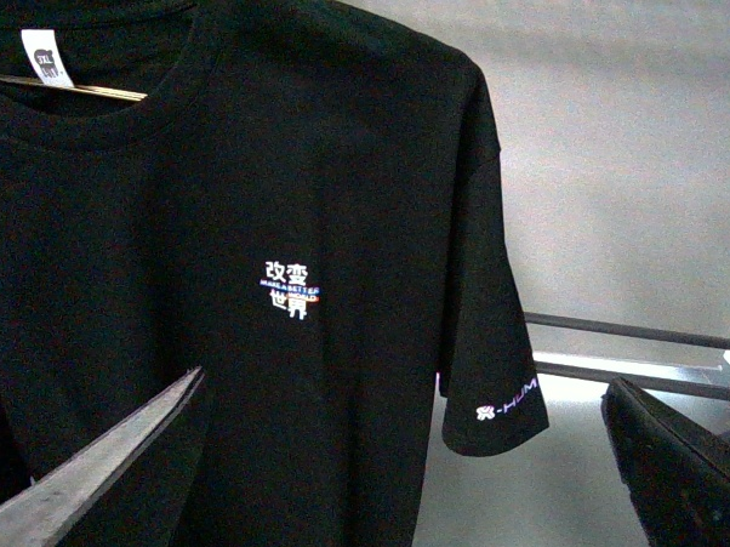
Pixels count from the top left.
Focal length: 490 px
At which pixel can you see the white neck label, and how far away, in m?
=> <43, 53>, 0.254 m
